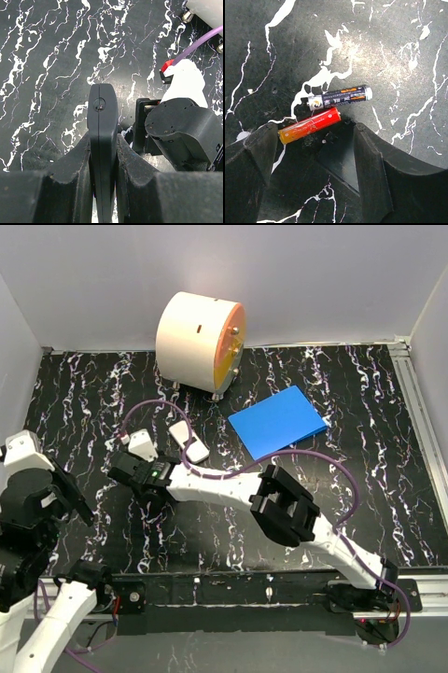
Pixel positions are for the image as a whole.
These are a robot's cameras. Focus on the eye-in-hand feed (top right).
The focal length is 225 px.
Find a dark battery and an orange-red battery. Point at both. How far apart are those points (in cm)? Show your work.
Dark battery: at (339, 98), depth ≈ 14.7 cm
Orange-red battery: at (309, 125), depth ≈ 14.7 cm
Offset in the image plane ≈ 2.7 cm
Depth offset = 14.7 − 14.7 = 0.0 cm
Total distance = √(offset in the image plane² + depth offset²) = √(2.7² + 0.0²) = 2.7 cm
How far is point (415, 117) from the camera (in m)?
0.161
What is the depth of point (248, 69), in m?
0.147
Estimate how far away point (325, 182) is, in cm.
16.6
